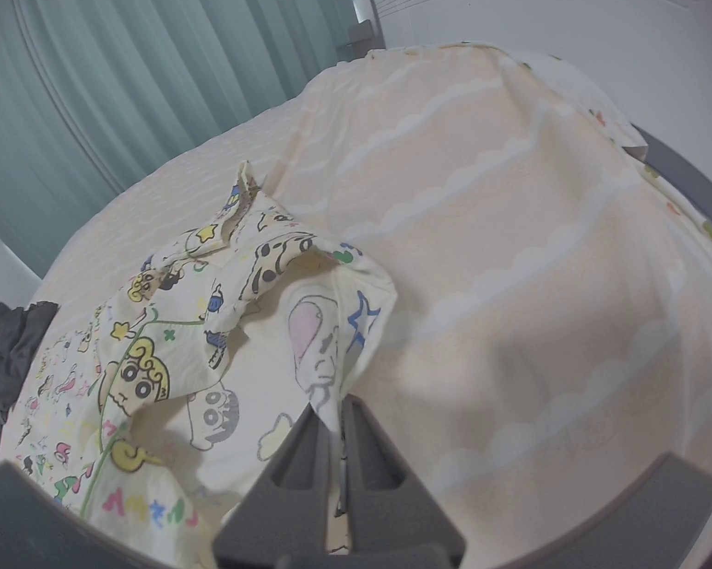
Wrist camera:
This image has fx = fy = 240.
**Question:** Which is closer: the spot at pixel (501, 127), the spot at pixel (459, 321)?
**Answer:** The spot at pixel (459, 321).

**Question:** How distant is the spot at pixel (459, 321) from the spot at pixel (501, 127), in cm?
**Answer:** 16.4 centimetres.

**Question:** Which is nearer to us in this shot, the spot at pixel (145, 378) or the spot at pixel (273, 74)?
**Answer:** The spot at pixel (145, 378).

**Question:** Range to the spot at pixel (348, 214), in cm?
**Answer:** 19.1 centimetres.

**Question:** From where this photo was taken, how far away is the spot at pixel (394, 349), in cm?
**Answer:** 12.8 centimetres.

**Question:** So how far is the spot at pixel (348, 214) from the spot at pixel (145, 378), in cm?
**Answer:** 19.6 centimetres.

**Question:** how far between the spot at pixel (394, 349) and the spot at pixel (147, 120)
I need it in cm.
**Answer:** 168.3 centimetres.

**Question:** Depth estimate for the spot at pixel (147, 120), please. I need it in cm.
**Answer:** 85.9 centimetres.

